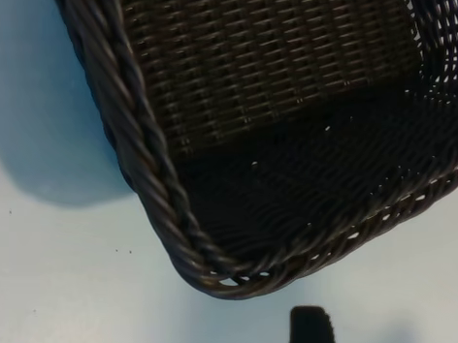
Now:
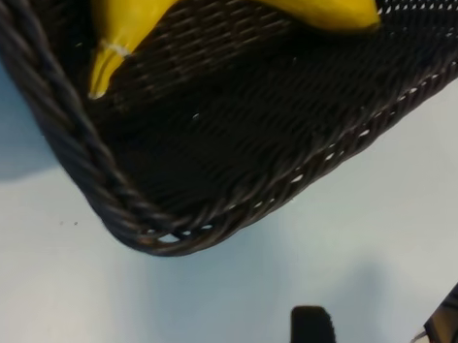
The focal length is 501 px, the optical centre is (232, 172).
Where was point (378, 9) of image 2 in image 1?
[436, 77]
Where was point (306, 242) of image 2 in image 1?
[342, 296]
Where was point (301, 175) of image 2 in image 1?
[357, 233]
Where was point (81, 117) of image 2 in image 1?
[166, 160]
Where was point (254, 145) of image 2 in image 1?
[313, 199]
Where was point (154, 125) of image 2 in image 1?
[215, 168]
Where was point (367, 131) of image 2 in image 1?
[423, 196]
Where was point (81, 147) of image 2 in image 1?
[162, 188]
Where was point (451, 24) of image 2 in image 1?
out of view
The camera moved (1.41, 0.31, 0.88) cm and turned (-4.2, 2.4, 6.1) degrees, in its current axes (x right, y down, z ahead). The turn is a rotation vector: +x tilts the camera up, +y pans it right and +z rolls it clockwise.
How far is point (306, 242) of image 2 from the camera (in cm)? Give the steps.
Match in image 1: (342, 296)
Lens distortion: small
With the camera's turn undone = (342, 296) rotated by (4.2, -2.4, -6.1) degrees = (329, 246)
Disparity in x = 329 - 306 = 23 px
Pixels from centre = 329 - 232 = 97 px
Depth = (focal length * move right - pixels from centre * move ahead) / disparity = (501 * 1.41 - 97 * 0.88) / 23 = (706.41 - 85.36) / 23 = 621.05 / 23 = 27.0 cm
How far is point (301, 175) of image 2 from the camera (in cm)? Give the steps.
Match in image 1: (357, 233)
Lens distortion: small
With the camera's turn undone = (357, 233) rotated by (4.2, -2.4, -6.1) degrees = (338, 183)
Disparity in x = 338 - 301 = 37 px
Pixels from centre = 338 - 232 = 106 px
Depth = (focal length * move right - pixels from centre * move ahead) / disparity = (501 * 1.41 - 106 * 0.88) / 37 = (706.41 - 93.28) / 37 = 613.13 / 37 = 16.6 cm
